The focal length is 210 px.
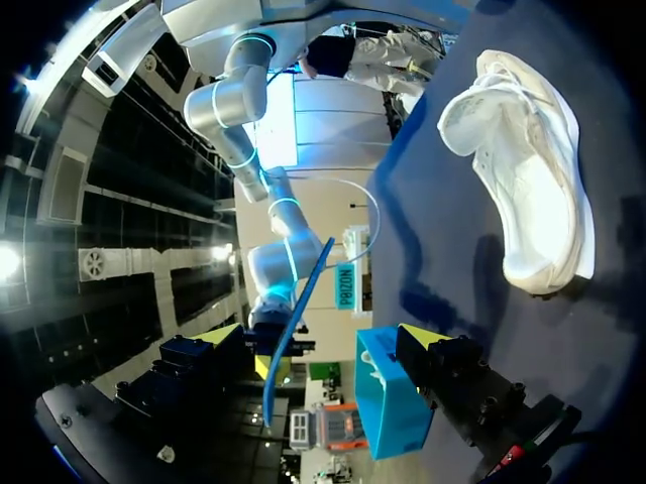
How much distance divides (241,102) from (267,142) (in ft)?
5.363

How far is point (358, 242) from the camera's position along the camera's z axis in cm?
174.8

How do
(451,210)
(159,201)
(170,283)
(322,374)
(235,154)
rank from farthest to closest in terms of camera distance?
(322,374), (170,283), (159,201), (235,154), (451,210)

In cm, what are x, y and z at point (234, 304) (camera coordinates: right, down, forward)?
(-332.3, 218.7, 751.4)

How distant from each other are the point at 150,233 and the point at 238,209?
3.866 meters

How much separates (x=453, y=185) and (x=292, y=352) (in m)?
0.419

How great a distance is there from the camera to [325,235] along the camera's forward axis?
7.338ft

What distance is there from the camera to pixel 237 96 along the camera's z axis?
0.326 m

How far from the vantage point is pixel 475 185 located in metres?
0.279

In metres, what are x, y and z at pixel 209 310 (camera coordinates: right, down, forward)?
(-3.732, 2.104, 6.208)

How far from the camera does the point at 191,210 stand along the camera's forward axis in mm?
5477

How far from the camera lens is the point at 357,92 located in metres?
2.161

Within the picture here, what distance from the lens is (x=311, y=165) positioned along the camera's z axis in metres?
2.146

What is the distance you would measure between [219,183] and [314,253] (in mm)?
7484

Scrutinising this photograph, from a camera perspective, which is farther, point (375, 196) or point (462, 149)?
point (375, 196)

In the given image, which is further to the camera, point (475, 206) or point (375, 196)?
point (375, 196)

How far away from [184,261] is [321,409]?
205.66 inches

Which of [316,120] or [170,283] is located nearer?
[316,120]

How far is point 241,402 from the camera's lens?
593.6 centimetres

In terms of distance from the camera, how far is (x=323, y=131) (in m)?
2.176

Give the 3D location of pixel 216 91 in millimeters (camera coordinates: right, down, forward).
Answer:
(-219, -325, 316)

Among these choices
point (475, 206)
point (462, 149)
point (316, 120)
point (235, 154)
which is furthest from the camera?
point (316, 120)

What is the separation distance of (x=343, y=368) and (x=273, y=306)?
22.397ft
